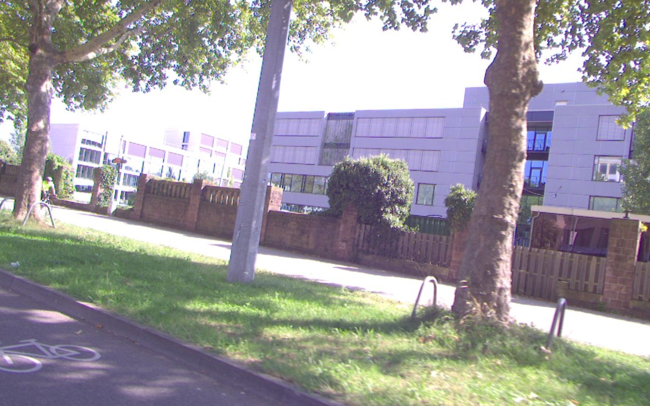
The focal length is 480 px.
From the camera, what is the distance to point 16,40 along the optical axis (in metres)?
22.3

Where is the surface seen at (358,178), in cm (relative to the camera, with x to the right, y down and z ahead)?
(128, -86, 1796)

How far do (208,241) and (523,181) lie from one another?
15900mm

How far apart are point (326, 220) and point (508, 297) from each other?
519 inches

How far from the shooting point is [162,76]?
2317cm

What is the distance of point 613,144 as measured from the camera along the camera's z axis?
4276 cm

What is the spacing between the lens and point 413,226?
20.1 metres

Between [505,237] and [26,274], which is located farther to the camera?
[26,274]

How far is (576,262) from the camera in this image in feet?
43.2

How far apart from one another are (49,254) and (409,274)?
1065 centimetres

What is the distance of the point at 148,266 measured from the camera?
980cm

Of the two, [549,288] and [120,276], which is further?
[549,288]

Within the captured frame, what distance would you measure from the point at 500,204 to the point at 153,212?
2317 centimetres

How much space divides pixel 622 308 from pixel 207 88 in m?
19.0

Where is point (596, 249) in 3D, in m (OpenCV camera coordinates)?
(8.35, 1.37, 14.00)

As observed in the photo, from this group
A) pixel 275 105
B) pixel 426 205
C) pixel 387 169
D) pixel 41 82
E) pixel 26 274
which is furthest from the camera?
pixel 426 205

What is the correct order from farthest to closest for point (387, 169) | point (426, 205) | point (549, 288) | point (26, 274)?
point (426, 205)
point (387, 169)
point (549, 288)
point (26, 274)

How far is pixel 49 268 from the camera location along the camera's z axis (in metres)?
8.03

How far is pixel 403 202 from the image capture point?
18104 mm

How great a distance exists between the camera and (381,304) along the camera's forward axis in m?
9.64

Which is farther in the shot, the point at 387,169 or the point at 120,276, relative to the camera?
the point at 387,169

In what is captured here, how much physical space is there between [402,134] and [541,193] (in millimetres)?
17372

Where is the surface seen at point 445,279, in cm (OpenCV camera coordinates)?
(400, 243, 1562)
